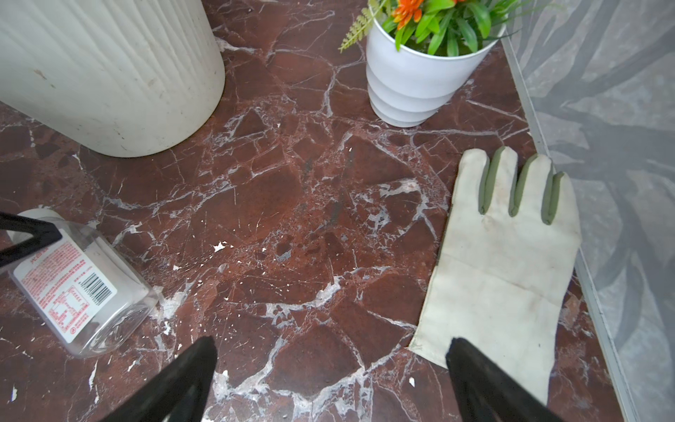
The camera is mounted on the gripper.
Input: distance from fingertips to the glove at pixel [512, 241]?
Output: Approximately 0.263 meters
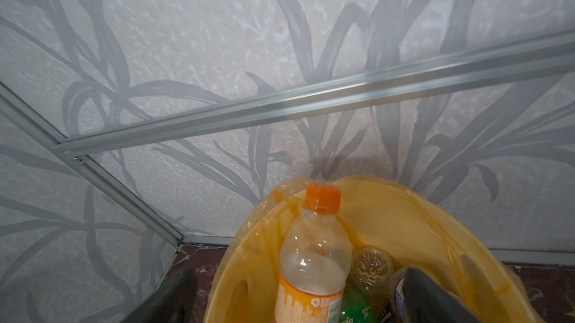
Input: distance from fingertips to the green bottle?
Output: Approximately 0.240 meters
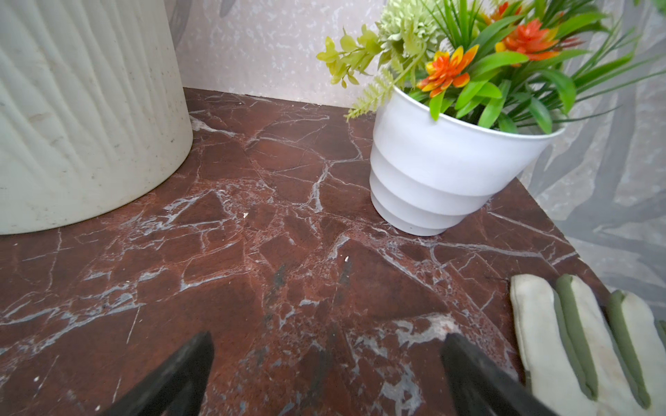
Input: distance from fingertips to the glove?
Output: Approximately 0.193 meters
